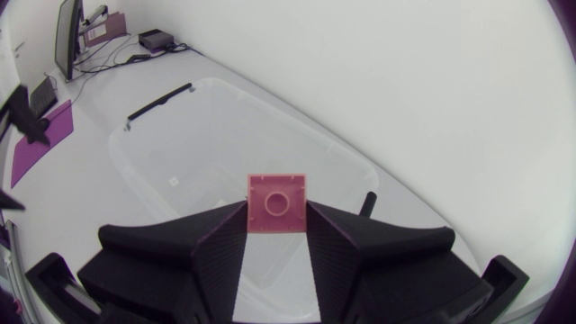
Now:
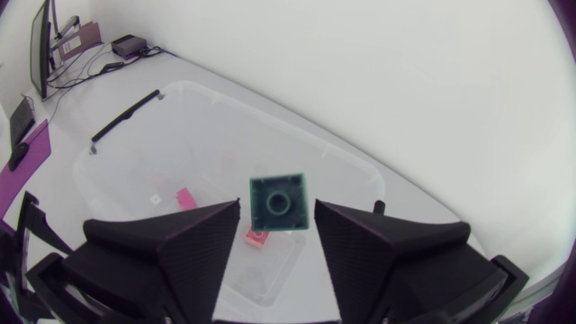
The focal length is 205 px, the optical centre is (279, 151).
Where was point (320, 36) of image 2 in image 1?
[337, 48]
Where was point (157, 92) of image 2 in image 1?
[190, 85]
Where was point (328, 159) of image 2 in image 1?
[332, 155]
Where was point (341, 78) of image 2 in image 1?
[353, 88]
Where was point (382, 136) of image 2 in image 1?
[388, 145]
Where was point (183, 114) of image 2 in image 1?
[209, 107]
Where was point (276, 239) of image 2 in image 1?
hidden
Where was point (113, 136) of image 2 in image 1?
[147, 118]
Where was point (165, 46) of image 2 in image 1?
[191, 44]
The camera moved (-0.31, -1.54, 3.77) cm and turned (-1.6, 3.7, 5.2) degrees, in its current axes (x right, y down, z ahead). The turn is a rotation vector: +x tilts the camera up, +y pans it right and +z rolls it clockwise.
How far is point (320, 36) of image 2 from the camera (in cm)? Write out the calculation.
Match in image 1: (337, 48)
Lens distortion: too large to triangulate
Depth by eye ≈ 36.8 cm
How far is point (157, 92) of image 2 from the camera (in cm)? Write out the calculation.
Match in image 1: (190, 85)
Lens distortion: too large to triangulate
Depth by eye ≈ 21.2 cm
